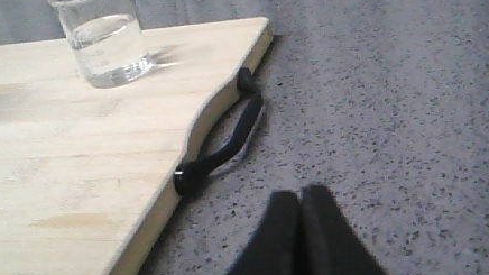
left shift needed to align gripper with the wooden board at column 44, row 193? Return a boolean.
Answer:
true
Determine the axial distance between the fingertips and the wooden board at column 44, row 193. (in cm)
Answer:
approximately 12.4 centimetres
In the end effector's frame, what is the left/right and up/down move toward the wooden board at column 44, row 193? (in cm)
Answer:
left by 11.9 centimetres, down by 6.8 centimetres
